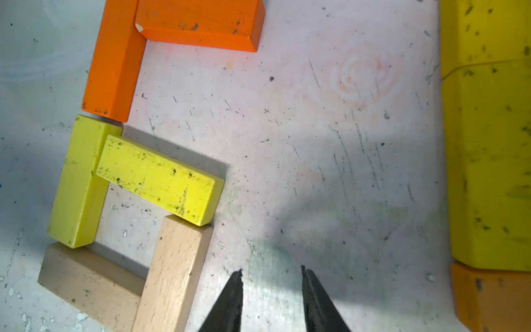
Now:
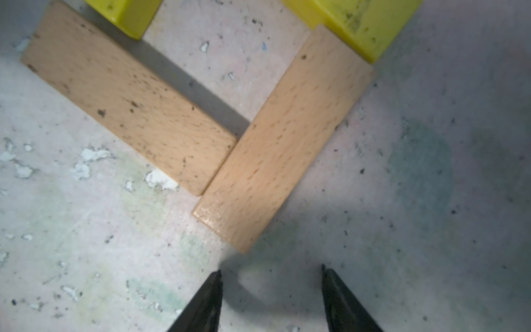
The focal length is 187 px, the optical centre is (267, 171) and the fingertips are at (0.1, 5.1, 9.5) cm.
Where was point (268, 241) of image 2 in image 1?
out of view
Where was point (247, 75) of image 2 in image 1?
[150, 243]
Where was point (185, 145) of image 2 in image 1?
[114, 308]
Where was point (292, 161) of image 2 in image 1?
[171, 303]
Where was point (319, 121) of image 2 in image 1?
[180, 272]
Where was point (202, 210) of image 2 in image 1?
out of view
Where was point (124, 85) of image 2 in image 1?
[81, 282]
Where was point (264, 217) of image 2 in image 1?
out of view
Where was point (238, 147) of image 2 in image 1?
[141, 302]
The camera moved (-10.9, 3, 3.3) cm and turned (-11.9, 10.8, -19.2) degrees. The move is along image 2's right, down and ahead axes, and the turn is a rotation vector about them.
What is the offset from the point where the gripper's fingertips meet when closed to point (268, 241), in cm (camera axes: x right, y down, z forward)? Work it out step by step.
Same point in image 1: out of view, so can't triangulate
Depth by eye: about 9.6 cm
Right of the camera: about 0.1 cm
Down from the camera: about 3.3 cm
Offset = (right, down, depth) - fingertips = (0.1, 3.3, 9.6) - (0.1, 5.1, 9.5) = (0.0, -1.8, 0.1) cm
Would the fingertips close on that exact spot? maybe
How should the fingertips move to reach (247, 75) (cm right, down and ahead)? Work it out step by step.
Same point in image 1: (150, 243)
Lens distortion: small
With the camera's turn undone = (150, 243) rotated by (11.9, -10.8, 19.2) degrees = (86, 157)
Parallax in x = 86 - 247 = -161 px
Pixels from centre = 86 - 267 = -181 px
Depth = (focal length * move right - pixels from centre * move ahead) / parallax = (187 * (-10.9) - (-181) * 3.3) / (-161) = (-2038.3 - (-597.3)) / (-161) = -1441 / (-161) = 9.0 cm
Right of the camera: about -1.0 cm
Down from the camera: about -4.3 cm
Offset = (right, down, depth) - fingertips = (-1.0, -4.3, 9.0) - (0.1, 5.1, 9.5) = (-1.1, -9.4, -0.5) cm
Would the fingertips close on that exact spot? no
